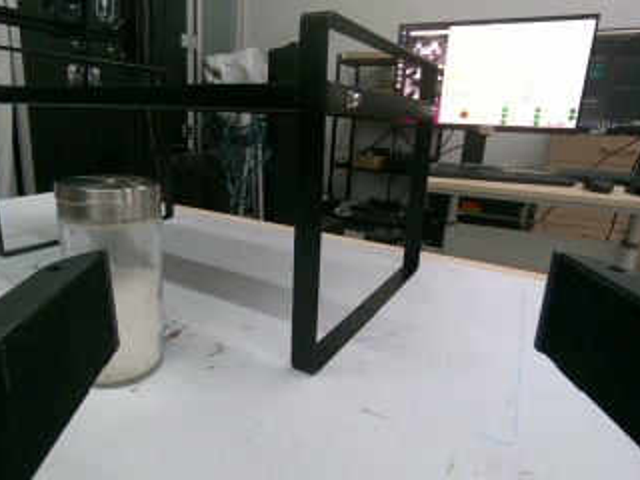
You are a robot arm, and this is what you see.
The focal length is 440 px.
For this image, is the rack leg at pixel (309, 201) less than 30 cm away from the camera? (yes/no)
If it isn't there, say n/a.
Yes

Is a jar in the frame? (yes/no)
Yes

